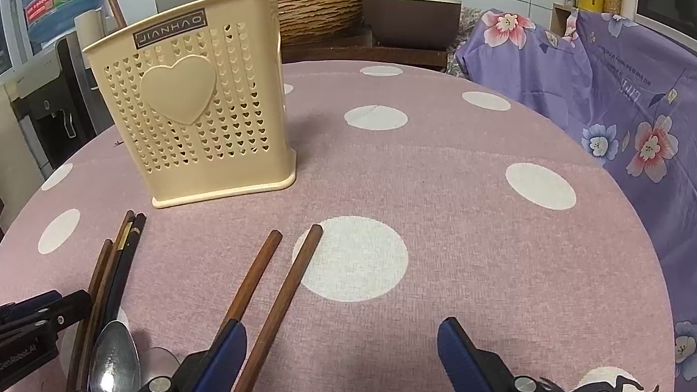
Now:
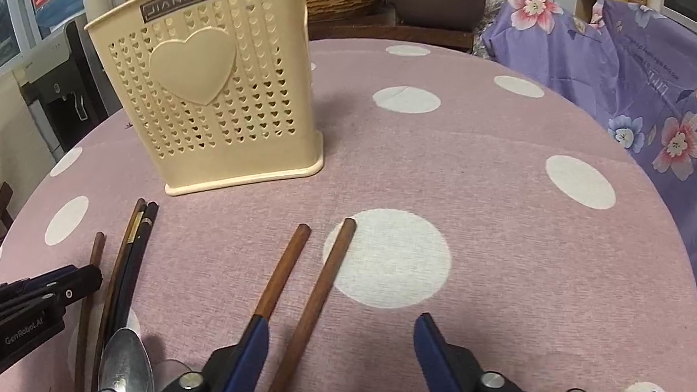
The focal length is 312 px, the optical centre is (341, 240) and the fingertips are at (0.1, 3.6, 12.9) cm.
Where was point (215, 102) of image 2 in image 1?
[197, 122]
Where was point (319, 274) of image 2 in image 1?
[287, 273]
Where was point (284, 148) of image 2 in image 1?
[259, 164]
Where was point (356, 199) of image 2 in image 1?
[324, 208]
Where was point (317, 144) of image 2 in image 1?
[290, 161]
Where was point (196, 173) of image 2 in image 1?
[180, 187]
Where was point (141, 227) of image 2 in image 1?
[130, 236]
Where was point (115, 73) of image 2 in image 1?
[109, 94]
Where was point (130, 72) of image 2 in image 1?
[123, 93]
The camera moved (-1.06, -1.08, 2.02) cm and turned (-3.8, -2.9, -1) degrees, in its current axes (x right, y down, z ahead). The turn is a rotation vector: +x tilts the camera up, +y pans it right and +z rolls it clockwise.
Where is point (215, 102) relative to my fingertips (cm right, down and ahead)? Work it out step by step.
Match in image 1: (197, 122)
Lens distortion: too large to triangulate
Depth by eye ~ 17.0 cm
Right of the camera ~ -7.9 cm
Down from the camera ~ -8.6 cm
From the fingertips = (right, down, depth) - fingertips = (-7.9, -8.6, 17.0) - (0.1, 3.6, 12.9) = (-8.0, -12.2, 4.1) cm
Would the fingertips close on that exact spot? no
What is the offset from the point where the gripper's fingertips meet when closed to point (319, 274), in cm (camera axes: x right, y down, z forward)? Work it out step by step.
Match in image 1: (287, 273)
Lens distortion: small
Without the rotation = (287, 273) rotated by (3.8, 2.9, 1) degrees = (303, 251)
Shift in y = 251 - 274 = -23 px
Pixels from centre = 251 - 240 = 11 px
Depth = (focal length * move down - pixels from centre * move ahead) / shift = (312 * (-1.08) - 11 * 2.02) / (-23) = (-336.96 - 22.22) / (-23) = -359.18 / (-23) = 15.6 cm
Right of the camera = (x - centre x) * depth / focal length = (319 - 341) * 15.6 / 312 = -1.1 cm
Down from the camera = (y - centre y) * depth / focal length = (274 - 240) * 15.6 / 312 = 1.7 cm
From the fingertips = (right, down, depth) - fingertips = (-1.1, 1.7, 15.6) - (0.1, 3.6, 12.9) = (-1.2, -1.9, 2.7) cm
Would the fingertips close on that exact spot? no
